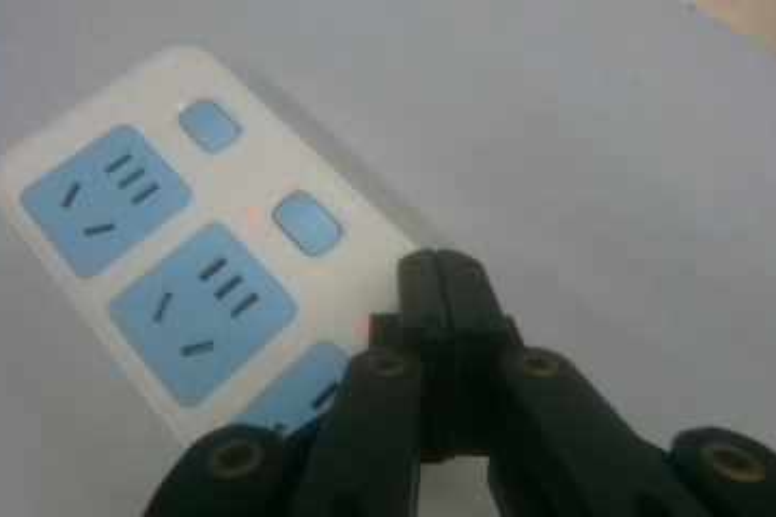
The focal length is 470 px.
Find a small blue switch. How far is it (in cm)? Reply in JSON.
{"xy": [307, 222], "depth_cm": 12.1}
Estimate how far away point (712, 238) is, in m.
0.153
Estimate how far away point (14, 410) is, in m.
0.132
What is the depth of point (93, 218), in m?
0.120
